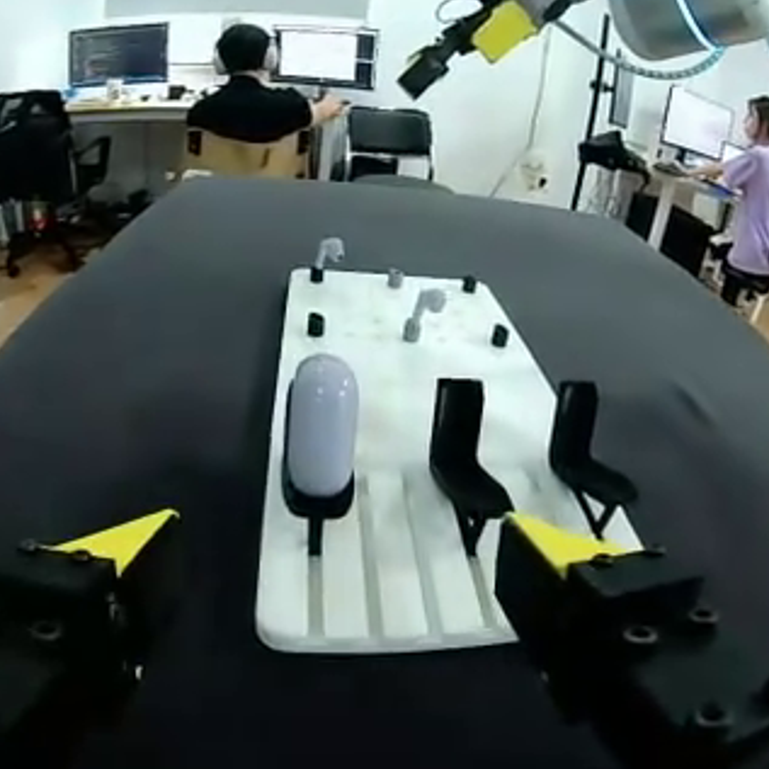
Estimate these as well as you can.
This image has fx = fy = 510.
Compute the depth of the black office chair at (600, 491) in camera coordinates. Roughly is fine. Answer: Around 181 millimetres.
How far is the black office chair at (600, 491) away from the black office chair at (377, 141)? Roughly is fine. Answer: Around 1591 millimetres.
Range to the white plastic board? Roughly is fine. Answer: Around 170 millimetres.
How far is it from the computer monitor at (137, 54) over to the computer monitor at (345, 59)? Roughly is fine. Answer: Around 1056 millimetres.
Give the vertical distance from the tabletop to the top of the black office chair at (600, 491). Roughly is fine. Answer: Around 48 millimetres.
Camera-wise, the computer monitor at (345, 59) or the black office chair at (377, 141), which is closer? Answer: The black office chair.
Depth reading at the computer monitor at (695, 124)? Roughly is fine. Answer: Around 2124 millimetres.
